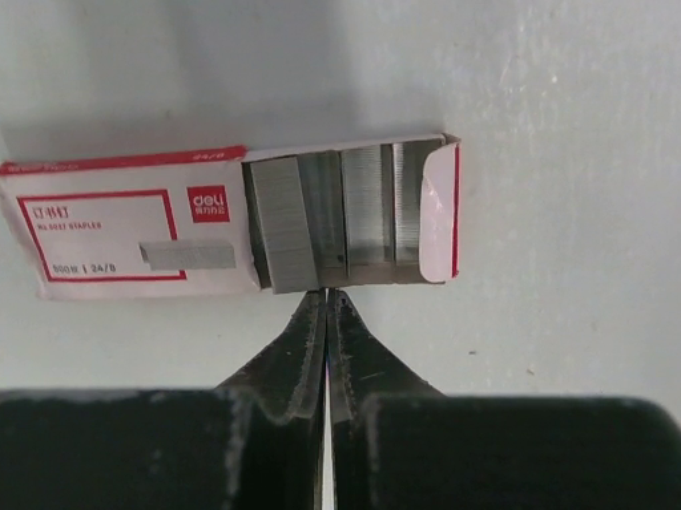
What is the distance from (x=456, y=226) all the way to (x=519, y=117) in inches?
1.22

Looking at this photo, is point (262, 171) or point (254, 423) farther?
point (262, 171)

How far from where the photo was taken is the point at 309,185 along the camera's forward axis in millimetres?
133

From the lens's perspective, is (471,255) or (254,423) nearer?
(254,423)

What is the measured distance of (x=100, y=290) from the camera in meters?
0.149

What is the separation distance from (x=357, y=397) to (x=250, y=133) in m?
0.082

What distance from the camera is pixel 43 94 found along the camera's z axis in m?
0.133

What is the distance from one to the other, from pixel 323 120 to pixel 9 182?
85 mm

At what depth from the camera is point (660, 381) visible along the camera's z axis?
0.159 metres

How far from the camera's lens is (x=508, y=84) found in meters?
0.123

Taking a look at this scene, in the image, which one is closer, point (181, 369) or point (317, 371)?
point (317, 371)

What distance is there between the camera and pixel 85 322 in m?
0.166

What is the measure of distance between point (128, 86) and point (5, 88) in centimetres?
3.4

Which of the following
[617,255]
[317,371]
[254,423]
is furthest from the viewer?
[617,255]

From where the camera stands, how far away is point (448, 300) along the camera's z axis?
15.2 cm

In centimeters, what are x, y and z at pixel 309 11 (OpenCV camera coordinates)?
(-0.7, -5.7, 11.9)

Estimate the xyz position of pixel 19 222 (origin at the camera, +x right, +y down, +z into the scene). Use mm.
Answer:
(-88, -9, 139)

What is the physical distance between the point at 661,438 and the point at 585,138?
110mm

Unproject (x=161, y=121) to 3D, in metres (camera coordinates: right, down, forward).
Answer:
(-0.047, -0.035, 0.134)

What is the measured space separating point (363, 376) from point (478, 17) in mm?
85

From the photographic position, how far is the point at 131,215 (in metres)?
0.137

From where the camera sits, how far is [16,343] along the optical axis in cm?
17.3

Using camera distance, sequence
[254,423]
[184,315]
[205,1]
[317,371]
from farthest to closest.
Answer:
[184,315], [205,1], [317,371], [254,423]
